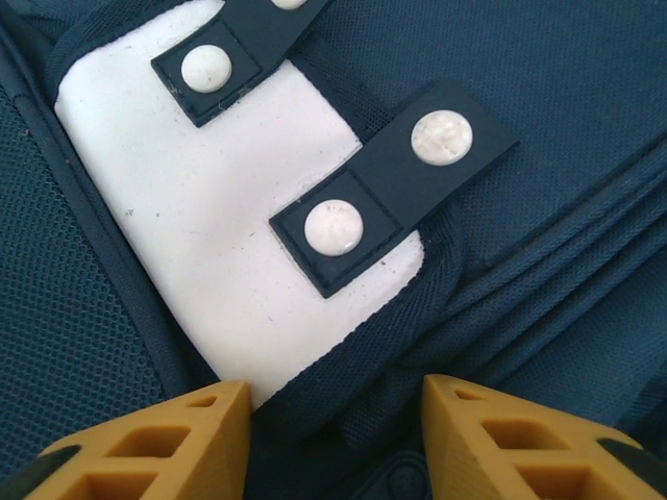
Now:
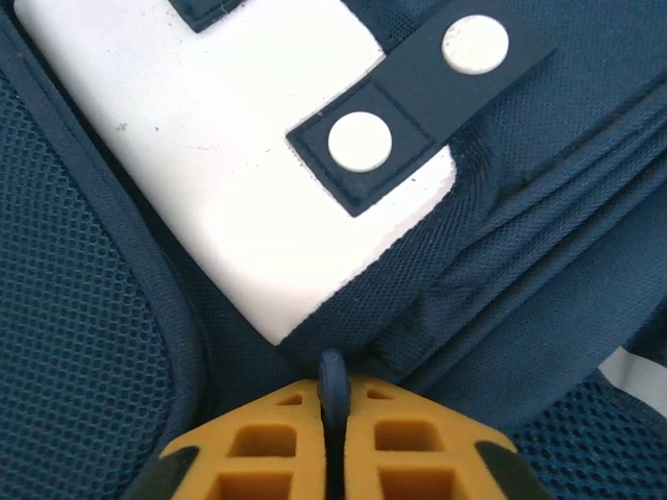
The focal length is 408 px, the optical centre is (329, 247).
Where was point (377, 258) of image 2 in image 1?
[341, 341]
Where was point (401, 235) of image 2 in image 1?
[365, 319]
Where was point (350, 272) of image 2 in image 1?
[317, 353]
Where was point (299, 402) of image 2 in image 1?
on the gripper
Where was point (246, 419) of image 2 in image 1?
on the gripper
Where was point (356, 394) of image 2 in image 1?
on the gripper
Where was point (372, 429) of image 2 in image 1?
on the gripper
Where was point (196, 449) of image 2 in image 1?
on the gripper
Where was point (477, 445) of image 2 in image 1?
on the gripper
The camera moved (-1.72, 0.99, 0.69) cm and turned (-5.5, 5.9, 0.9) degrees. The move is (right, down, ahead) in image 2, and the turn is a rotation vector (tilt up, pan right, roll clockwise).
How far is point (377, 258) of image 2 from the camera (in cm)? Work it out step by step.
In image 1: (341, 341)
Lens distortion: small
Corrected for the turn = (341, 341) rotated by (5.5, -5.9, -0.9) degrees = (300, 301)
Disparity in x = 300 - 377 = -77 px
Pixels from centre = 300 - 329 = -29 px
Depth = (focal length · move right - pixels from centre · move ahead) / disparity = (408 · (-1.72) - (-29) · 0.69) / (-77) = (-701.76 - (-20.01)) / (-77) = -681.75 / (-77) = 8.9 cm
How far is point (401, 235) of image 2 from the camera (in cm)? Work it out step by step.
In image 1: (365, 319)
Lens distortion: small
Corrected for the turn = (365, 319) rotated by (5.5, -5.9, -0.9) degrees = (323, 279)
Disparity in x = 323 - 401 = -78 px
Pixels from centre = 323 - 329 = -6 px
Depth = (focal length · move right - pixels from centre · move ahead) / disparity = (408 · (-1.72) - (-6) · 0.69) / (-78) = (-701.76 - (-4.14)) / (-78) = -697.62 / (-78) = 8.9 cm
